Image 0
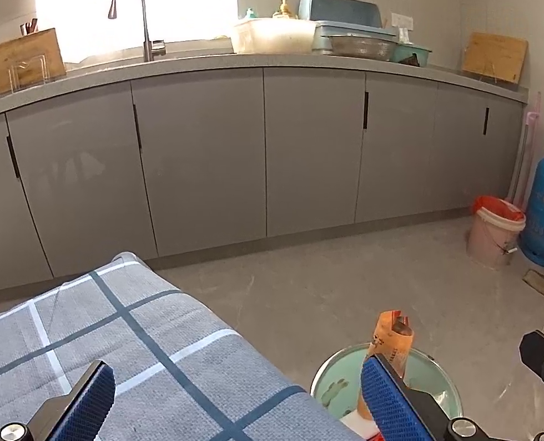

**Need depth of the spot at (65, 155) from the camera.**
949mm

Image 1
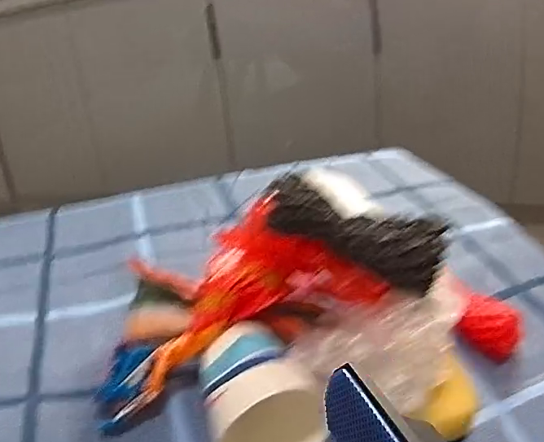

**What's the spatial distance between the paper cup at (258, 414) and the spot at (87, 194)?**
1466mm

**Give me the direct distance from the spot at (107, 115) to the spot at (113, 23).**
287mm

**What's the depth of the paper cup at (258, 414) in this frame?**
261mm

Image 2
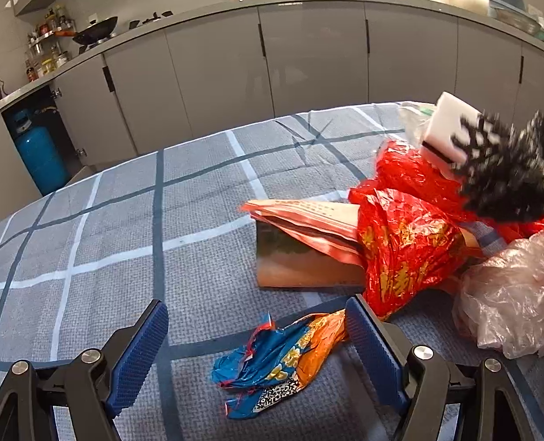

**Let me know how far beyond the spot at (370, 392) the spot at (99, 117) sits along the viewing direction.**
1121mm

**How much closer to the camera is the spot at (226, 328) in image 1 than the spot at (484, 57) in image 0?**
1358mm

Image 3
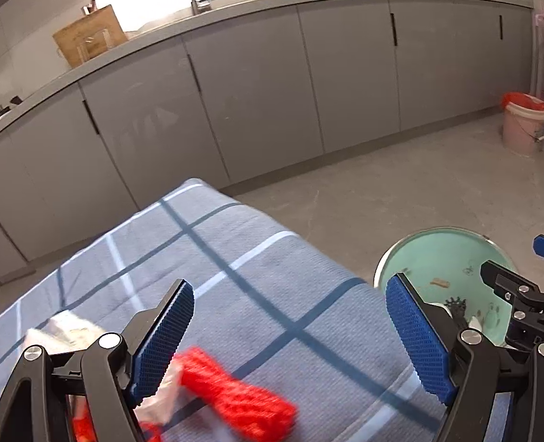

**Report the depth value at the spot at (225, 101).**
1028mm

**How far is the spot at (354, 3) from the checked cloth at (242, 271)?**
1106mm

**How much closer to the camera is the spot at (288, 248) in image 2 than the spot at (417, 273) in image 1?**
116mm

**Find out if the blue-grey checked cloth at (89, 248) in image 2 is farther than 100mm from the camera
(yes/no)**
yes

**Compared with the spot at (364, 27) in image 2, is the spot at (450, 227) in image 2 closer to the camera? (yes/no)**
yes

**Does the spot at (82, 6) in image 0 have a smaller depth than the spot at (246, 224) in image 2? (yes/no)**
no

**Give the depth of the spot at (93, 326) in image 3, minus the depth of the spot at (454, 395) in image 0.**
-183mm

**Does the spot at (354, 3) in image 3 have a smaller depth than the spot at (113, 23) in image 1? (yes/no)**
yes

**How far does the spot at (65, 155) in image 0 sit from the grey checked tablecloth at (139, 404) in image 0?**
952mm

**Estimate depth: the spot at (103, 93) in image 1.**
1401mm

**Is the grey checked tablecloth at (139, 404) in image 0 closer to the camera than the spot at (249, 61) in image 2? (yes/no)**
yes

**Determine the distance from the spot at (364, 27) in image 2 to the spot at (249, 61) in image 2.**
510mm

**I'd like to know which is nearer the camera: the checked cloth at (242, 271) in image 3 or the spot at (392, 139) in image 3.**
the checked cloth at (242, 271) in image 3

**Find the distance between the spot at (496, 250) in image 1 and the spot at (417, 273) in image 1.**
238mm

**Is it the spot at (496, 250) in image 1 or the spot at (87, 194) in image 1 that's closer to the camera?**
the spot at (496, 250) in image 1

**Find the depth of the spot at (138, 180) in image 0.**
1078mm

